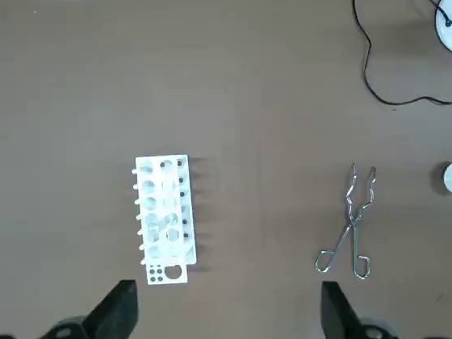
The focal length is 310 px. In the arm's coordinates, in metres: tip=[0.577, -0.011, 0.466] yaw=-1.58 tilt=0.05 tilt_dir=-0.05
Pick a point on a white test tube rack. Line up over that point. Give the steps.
White test tube rack: at (164, 220)
Going straight down, the gripper lands at: (247, 190)
Gap right in the picture ≈ -0.140 m
Gap up in the picture ≈ -0.042 m
Picture right, in the arm's axes = (cos(yaw), sin(yaw)) = (cos(-1.58), sin(-1.58)) = (-0.009, -1.000)
Picture up, in the arm's axes = (-sin(yaw), cos(yaw)) = (1.000, -0.009)
Move = gap right × picture right + gap up × picture up = -0.140 × (-0.009, -1.000) + (-0.042) × (1.000, -0.009) = (-0.041, 0.140) m
Goal = tip + move = (0.577, -0.011) + (-0.041, 0.140) = (0.536, 0.129) m
Length of the move = √((-0.041)² + 0.140²) = 0.146 m
Lined up before moving (within 0.02 m)? 0.146 ≥ 0.02, so no
